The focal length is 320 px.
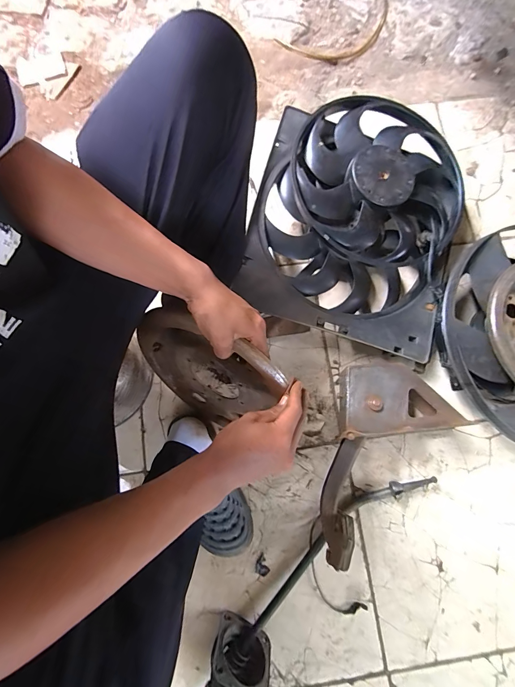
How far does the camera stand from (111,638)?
295 mm

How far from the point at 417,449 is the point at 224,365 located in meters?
0.449

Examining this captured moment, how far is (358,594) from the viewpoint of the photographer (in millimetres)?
592

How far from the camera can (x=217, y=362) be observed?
1.611 feet

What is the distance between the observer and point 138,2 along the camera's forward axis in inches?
33.37

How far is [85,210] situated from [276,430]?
31.5 centimetres

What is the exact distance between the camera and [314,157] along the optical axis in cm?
65.5

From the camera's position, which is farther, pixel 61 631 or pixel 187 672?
pixel 187 672

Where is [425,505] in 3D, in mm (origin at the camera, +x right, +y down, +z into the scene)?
(326, 315, 624)

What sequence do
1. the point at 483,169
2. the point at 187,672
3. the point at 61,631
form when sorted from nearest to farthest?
1. the point at 61,631
2. the point at 187,672
3. the point at 483,169

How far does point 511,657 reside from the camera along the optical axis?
55.9cm

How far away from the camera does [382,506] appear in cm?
62.9

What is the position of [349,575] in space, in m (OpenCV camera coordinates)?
(0.172, 0.431, 0.598)

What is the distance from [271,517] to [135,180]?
610mm

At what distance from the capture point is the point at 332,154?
0.650m

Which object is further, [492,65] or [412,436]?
[492,65]

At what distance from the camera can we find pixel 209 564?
614 mm

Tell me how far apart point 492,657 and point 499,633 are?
4.0 centimetres

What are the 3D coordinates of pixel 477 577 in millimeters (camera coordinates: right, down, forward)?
(406, 431, 592)

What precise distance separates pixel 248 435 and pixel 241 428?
0.040 ft

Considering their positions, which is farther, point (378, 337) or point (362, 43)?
point (362, 43)

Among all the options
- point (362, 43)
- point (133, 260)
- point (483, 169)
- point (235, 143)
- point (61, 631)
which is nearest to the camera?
point (61, 631)

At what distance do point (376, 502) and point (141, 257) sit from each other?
612mm
